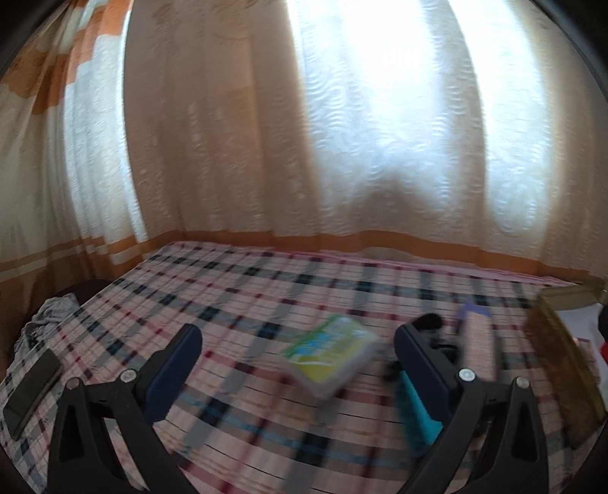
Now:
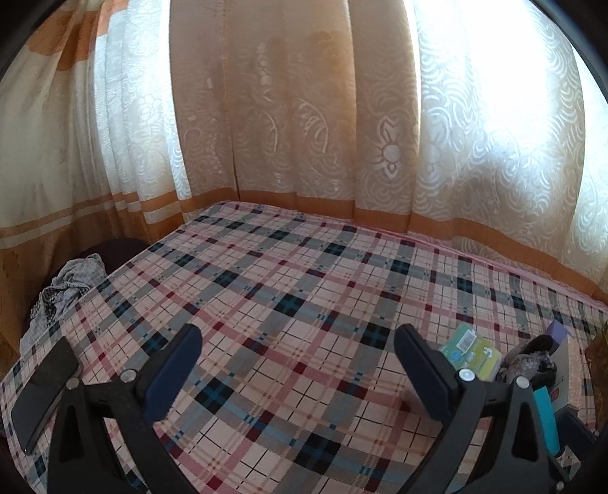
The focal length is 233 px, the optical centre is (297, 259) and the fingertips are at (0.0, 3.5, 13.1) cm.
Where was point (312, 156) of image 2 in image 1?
[235, 197]
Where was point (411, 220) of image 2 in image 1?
[320, 239]
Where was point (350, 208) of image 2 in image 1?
[270, 237]
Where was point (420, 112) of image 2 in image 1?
[310, 147]
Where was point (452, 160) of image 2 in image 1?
[343, 181]
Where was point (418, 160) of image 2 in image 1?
[315, 187]
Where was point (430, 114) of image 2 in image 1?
[317, 147]
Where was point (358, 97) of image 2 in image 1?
[263, 144]
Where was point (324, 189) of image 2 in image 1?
[247, 223]
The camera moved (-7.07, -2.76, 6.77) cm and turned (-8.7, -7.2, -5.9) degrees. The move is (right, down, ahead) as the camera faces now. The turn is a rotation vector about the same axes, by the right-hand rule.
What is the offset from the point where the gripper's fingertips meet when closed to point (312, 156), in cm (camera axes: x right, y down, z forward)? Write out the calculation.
Match in image 1: (235, 197)
Lens distortion: too large to triangulate
Depth ≈ 32.1 cm
Right of the camera ≈ 2.3 cm
Down from the camera ≈ -15.4 cm
Offset = (right, down, depth) - fingertips = (2.3, -15.4, 32.1) - (0.0, 3.5, 13.1) = (2.3, -18.9, 19.0) cm
Between the fingers? no
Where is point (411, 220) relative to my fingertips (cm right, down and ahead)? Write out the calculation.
Match in image 1: (320, 239)
Lens distortion: too large to triangulate
Depth ≈ 29.6 cm
Right of the camera ≈ 16.1 cm
Down from the camera ≈ -5.5 cm
Offset = (right, down, depth) - fingertips = (16.1, -5.5, 29.6) - (0.0, 3.5, 13.1) = (16.1, -9.0, 16.5) cm
Between the fingers? no
